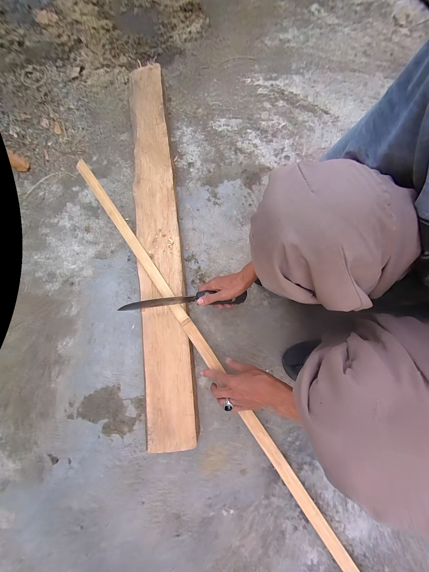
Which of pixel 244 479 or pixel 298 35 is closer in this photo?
pixel 244 479

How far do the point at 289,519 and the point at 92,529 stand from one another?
0.456 meters

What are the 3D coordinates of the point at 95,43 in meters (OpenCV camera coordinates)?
(-0.431, -0.878, 0.729)

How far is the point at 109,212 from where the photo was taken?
55.3cm

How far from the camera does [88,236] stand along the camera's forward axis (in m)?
0.614

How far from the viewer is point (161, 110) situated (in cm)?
62.9

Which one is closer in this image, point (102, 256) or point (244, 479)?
point (244, 479)

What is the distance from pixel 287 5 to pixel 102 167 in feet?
3.138

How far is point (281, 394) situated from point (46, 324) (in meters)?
0.638

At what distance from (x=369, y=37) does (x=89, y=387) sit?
1501 millimetres

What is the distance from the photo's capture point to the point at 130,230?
0.546 m

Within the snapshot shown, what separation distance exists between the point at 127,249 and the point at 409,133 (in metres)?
0.606

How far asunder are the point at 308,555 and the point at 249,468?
0.209 meters

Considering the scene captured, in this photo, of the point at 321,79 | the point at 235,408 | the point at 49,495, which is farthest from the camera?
the point at 321,79

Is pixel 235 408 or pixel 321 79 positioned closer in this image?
pixel 235 408

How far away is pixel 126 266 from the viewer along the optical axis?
59.5cm

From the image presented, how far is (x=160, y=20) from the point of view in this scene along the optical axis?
763mm

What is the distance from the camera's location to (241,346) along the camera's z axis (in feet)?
1.799

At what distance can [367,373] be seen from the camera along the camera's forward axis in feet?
0.555

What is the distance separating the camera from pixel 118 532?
1.535 feet

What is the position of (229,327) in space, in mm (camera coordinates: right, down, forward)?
(42, 114, 557)

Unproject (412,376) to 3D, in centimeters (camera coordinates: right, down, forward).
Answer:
(16.0, 7.3, 16.3)

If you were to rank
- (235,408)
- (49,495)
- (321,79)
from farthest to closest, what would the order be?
1. (321,79)
2. (49,495)
3. (235,408)
